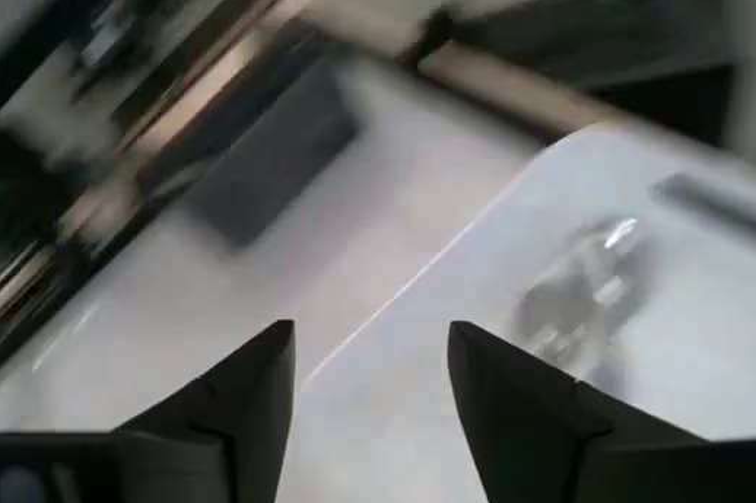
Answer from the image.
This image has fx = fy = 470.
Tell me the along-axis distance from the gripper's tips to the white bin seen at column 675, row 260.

135 mm

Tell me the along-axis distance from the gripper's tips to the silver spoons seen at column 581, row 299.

142 mm

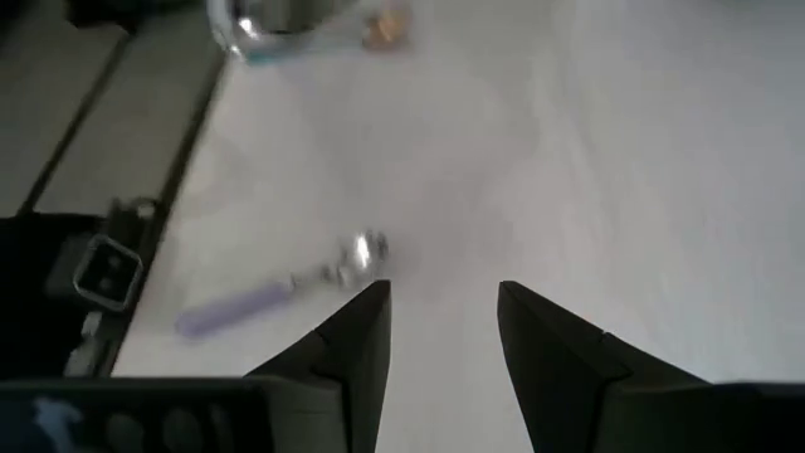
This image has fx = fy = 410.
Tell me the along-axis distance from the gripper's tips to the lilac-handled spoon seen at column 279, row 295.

156 mm

